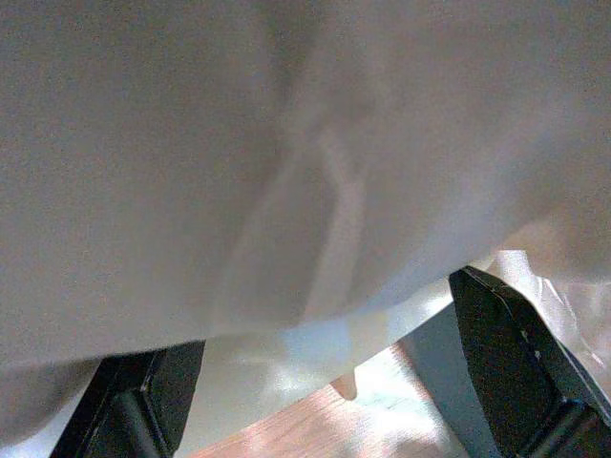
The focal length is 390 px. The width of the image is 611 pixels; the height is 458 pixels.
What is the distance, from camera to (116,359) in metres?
0.075

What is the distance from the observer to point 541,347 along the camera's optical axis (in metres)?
0.070

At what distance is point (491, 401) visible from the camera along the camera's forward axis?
87 millimetres

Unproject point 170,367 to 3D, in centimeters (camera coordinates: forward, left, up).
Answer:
(8.2, 2.9, -3.0)

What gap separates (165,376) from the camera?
3.16 inches

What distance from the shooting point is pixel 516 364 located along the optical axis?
0.076 meters

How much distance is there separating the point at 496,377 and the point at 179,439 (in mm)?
67

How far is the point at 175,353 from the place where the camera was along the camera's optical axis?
3.33 inches

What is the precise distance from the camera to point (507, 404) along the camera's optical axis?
0.081 m

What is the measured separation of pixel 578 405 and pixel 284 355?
74 mm

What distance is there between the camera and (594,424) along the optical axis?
6.4cm

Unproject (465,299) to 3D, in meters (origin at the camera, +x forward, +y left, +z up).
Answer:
(0.092, -0.037, -0.017)

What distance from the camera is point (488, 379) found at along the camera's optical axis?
88mm

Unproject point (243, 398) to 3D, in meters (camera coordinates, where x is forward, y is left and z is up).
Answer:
(0.110, 0.018, -0.048)
